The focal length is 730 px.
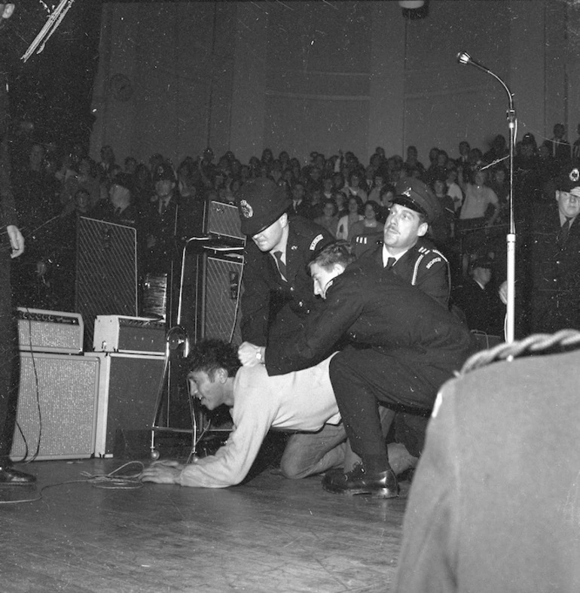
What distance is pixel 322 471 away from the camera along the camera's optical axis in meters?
3.12

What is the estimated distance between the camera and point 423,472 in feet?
1.31

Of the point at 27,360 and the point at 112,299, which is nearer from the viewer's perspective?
the point at 27,360

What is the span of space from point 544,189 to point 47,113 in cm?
552

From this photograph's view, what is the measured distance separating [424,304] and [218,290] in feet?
4.98

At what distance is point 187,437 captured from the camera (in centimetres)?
375

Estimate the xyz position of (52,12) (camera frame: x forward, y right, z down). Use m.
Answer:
(5.88, -1.90, -2.28)

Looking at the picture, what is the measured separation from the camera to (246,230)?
3.03m

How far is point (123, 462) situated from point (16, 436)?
1.63 ft

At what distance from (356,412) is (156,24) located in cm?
921

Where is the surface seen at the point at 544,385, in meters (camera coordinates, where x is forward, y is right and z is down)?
(0.39, 0.14, 0.05)

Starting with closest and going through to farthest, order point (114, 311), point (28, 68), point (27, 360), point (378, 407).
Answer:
point (378, 407), point (27, 360), point (114, 311), point (28, 68)

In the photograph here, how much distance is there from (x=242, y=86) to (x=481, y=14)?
372 centimetres

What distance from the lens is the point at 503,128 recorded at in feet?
33.9

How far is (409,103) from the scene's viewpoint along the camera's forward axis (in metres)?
11.4

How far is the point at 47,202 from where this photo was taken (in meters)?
7.04

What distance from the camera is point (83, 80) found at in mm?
8977

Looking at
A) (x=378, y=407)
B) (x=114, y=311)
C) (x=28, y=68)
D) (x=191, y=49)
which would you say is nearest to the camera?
(x=378, y=407)

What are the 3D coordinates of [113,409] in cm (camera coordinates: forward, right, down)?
(370, -89, 57)

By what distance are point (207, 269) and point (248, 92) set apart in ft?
27.0

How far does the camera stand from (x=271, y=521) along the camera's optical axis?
6.53 feet

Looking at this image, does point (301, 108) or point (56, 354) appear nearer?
point (56, 354)

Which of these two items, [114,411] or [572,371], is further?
[114,411]
